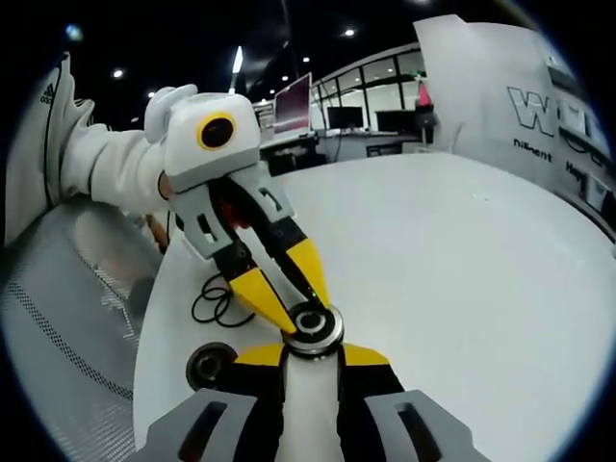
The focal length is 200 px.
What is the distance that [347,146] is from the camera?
2.02 m

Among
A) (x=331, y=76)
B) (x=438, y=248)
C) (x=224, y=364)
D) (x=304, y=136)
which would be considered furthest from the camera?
(x=331, y=76)

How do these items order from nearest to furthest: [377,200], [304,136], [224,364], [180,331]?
1. [224,364]
2. [180,331]
3. [377,200]
4. [304,136]

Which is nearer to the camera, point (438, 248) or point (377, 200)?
point (438, 248)

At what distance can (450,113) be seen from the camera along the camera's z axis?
4.657ft

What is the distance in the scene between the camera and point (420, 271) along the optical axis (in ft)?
0.57

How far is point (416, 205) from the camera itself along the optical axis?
30.0 centimetres

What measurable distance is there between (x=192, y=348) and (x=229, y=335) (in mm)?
37

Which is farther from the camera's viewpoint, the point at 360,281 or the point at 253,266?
the point at 360,281

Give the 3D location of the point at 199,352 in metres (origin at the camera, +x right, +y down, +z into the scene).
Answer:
(-0.076, 0.074, 0.110)

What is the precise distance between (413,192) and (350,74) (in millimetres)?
4414

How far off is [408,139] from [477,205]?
209.1cm

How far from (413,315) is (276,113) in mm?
980

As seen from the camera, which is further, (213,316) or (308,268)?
(213,316)

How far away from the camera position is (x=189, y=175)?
0.351ft

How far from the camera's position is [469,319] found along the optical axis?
0.12 metres

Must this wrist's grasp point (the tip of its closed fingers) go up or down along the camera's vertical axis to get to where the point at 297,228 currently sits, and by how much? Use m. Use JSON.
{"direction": "up", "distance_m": 0.073}

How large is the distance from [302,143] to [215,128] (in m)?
0.68

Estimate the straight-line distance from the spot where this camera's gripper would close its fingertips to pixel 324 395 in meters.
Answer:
0.04

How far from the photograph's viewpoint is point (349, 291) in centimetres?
17.1

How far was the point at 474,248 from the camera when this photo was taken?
18.6 cm

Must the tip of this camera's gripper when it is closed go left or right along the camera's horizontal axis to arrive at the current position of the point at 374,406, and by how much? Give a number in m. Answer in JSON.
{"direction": "right", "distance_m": 0.018}

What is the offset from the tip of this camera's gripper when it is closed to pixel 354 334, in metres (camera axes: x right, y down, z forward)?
(0.028, 0.003, 0.009)

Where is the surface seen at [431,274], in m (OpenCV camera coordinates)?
(0.116, 0.029, 0.169)

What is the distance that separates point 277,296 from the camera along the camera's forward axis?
0.12 metres

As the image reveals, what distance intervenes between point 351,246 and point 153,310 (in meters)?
0.24

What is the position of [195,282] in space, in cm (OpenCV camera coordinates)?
(-13.4, 4.4, 20.8)
